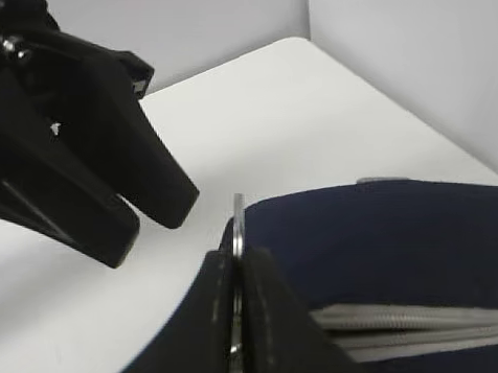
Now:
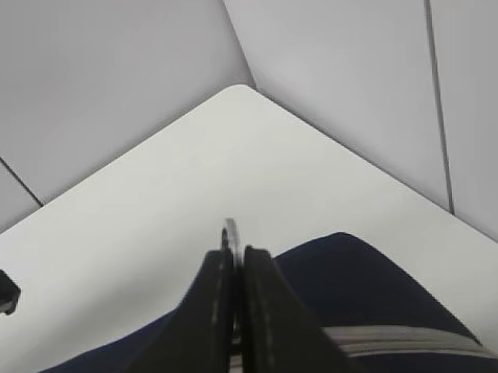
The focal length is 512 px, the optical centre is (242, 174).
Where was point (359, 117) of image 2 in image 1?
[448, 88]
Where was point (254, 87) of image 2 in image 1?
[313, 43]
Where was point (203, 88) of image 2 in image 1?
[266, 33]
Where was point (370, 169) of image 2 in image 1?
[444, 141]
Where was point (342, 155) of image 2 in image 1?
[414, 123]
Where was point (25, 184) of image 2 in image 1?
hidden
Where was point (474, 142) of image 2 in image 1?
out of view
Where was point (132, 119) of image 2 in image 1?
[194, 50]
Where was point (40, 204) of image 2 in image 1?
hidden
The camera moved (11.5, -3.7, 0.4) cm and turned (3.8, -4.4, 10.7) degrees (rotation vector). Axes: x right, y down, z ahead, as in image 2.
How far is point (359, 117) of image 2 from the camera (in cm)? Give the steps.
Match in image 1: (448, 88)
Lens distortion: small
Without the rotation = (448, 88) rotated by (-3.8, 4.4, -10.7) degrees = (475, 79)
Parallax in x = 475 − 359 = 116 px
Pixels from centre = 475 − 242 = 233 px
Depth = (focal length × move right − pixels from centre × move ahead) ÷ parallax = (512 × 11.5 − 233 × 0.4) ÷ 116 = (5888 − 93.2) ÷ 116 = 5794.8 ÷ 116 = 50.0 cm
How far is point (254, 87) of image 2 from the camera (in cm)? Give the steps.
Match in image 1: (313, 43)
Lens distortion: small
Without the rotation = (313, 43) rotated by (-3.8, 4.4, -10.7) degrees = (329, 63)
Parallax in x = 329 − 254 = 75 px
Pixels from centre = 329 − 242 = 87 px
Depth = (focal length × move right − pixels from centre × move ahead) ÷ parallax = (512 × 11.5 − 87 × 0.4) ÷ 75 = (5888 − 34.8) ÷ 75 = 5853.2 ÷ 75 = 78.0 cm
